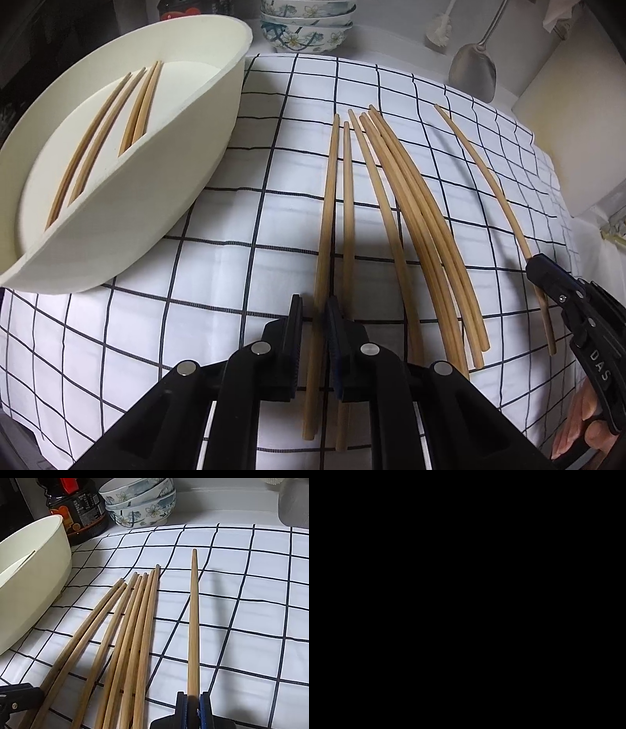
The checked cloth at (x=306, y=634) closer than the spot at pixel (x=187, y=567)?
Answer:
yep
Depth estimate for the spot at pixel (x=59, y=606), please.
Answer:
294 millimetres
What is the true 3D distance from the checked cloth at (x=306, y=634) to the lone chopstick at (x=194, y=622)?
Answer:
98 millimetres
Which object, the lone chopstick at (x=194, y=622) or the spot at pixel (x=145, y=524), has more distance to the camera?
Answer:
the spot at pixel (x=145, y=524)
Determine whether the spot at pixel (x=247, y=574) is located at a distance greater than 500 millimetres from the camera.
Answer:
nope
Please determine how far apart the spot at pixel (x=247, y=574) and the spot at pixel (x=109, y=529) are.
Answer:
305 millimetres
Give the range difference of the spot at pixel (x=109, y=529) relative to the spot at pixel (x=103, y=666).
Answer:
248 millimetres
